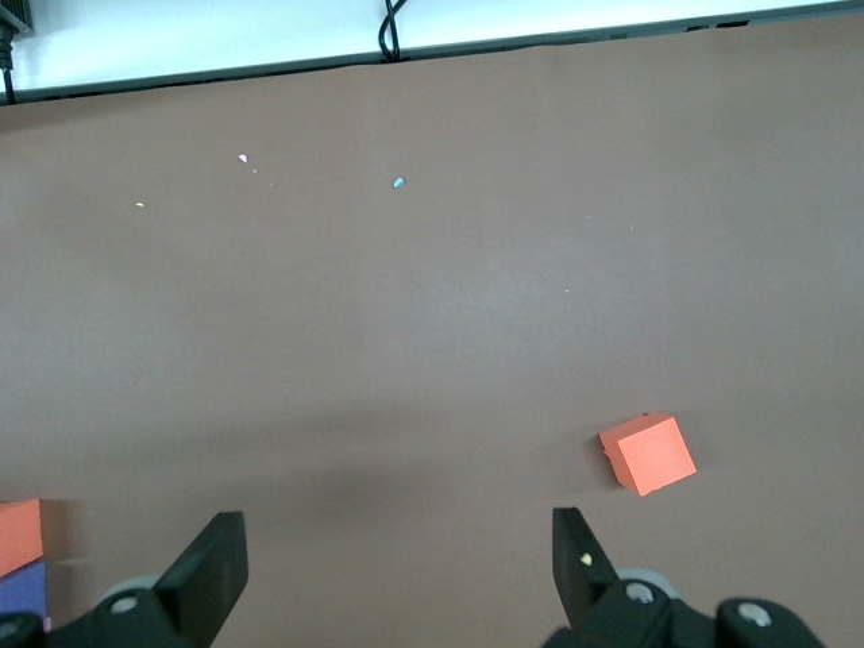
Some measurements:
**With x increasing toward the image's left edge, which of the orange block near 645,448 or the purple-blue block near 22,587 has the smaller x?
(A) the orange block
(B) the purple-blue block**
(A)

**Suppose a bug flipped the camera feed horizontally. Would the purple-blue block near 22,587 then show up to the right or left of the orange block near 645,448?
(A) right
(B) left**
(A)

